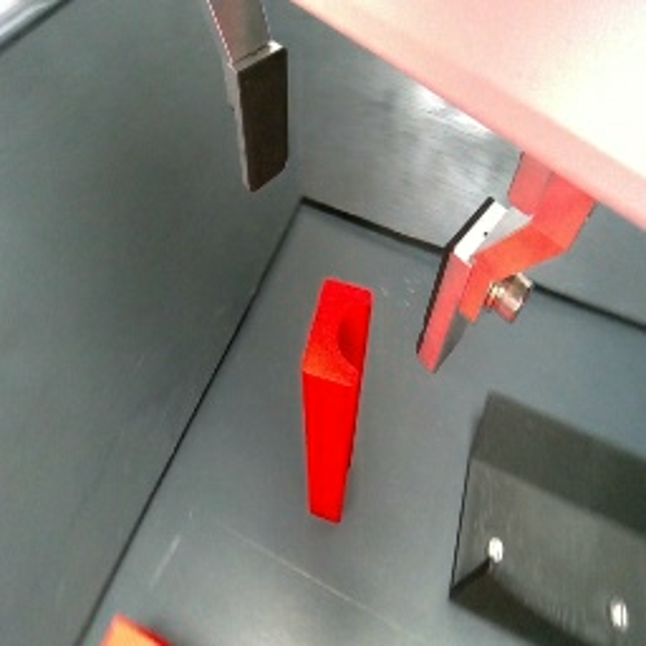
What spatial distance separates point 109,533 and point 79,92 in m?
0.228

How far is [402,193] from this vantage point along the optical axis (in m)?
0.387

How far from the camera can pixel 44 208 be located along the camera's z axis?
0.251 meters

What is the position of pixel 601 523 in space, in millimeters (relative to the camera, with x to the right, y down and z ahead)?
(198, 103, 271)

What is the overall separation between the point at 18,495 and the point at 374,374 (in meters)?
0.250

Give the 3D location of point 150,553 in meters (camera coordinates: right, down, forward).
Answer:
(-0.114, 0.118, 0.270)

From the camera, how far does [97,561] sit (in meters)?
0.252

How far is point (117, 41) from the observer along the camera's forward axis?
295 millimetres

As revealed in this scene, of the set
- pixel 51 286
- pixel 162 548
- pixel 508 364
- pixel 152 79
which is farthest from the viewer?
pixel 508 364

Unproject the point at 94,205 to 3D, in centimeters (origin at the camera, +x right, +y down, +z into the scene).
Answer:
(-15.3, -6.3, 27.2)

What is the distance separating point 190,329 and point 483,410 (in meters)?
0.239

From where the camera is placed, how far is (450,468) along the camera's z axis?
11.67 inches

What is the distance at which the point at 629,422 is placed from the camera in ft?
1.024

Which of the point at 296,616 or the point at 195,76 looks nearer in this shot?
the point at 296,616

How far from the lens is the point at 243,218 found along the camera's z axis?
0.361 m

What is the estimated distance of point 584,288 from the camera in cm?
35.1

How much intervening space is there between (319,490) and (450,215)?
0.239m

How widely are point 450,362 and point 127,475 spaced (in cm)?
26.0

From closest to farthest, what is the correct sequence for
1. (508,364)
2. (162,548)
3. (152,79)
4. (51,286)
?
1. (51,286)
2. (162,548)
3. (152,79)
4. (508,364)

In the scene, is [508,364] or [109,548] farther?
[508,364]

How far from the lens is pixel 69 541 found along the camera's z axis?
9.57 inches

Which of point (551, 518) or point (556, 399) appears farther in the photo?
point (556, 399)

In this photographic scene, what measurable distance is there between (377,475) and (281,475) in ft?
0.235
